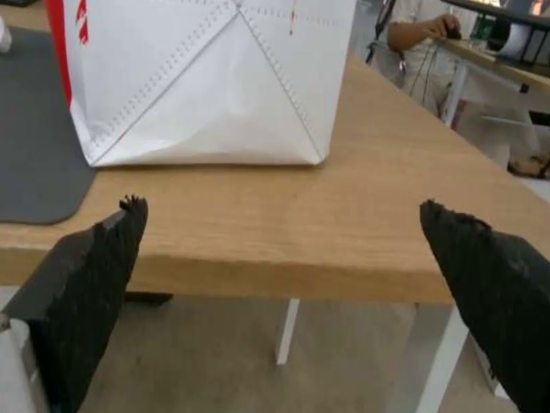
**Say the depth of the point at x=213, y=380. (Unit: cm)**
105.6

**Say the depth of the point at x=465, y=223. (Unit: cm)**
10.5

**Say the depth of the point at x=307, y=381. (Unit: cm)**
112.4

